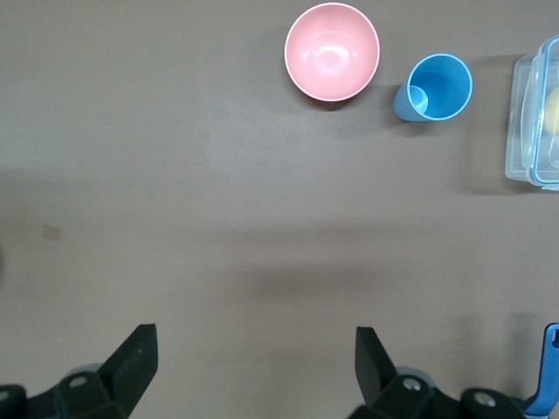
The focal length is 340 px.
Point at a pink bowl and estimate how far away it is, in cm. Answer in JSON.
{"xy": [333, 48], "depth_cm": 51.4}
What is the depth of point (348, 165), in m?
0.548
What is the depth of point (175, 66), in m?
0.537
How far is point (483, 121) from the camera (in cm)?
53.5
